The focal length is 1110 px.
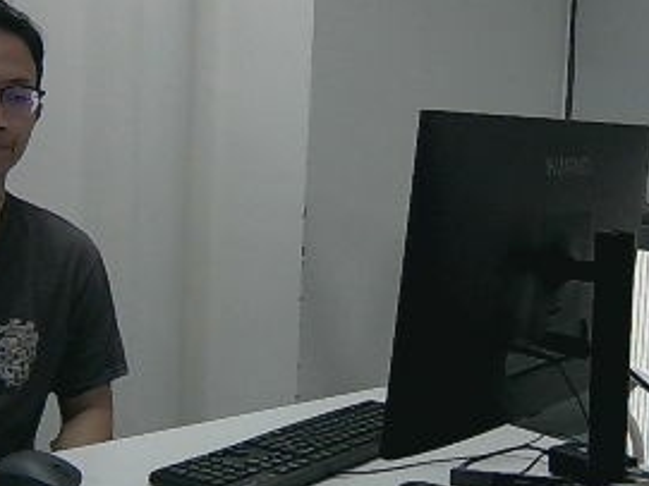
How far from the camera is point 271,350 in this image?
2382 mm

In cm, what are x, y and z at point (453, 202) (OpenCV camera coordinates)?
(11.5, -3.6, 98.6)

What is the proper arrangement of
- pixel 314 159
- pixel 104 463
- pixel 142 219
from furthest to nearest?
pixel 142 219
pixel 314 159
pixel 104 463

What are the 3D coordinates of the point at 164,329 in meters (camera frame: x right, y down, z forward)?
(-0.363, 0.195, 2.563)

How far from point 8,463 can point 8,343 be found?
0.377 m

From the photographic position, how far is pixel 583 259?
3.964 ft

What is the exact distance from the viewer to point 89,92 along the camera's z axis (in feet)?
8.335

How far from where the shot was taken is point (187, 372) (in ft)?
8.405

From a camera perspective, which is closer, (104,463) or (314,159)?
(104,463)

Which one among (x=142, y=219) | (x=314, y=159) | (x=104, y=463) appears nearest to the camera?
(x=104, y=463)

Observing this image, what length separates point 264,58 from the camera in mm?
2341

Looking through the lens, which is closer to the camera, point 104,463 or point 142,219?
point 104,463

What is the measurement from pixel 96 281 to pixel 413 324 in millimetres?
874

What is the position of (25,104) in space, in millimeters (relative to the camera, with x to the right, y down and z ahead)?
(-412, -192, 1559)

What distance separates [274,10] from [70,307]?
896 millimetres

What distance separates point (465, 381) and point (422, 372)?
0.256 ft

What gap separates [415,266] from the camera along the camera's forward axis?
957 millimetres

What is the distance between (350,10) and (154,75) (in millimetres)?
465

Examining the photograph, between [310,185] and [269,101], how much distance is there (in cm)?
20.3

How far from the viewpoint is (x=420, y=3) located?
246.5 centimetres

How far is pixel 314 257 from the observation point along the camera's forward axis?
2331mm

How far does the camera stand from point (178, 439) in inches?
57.71
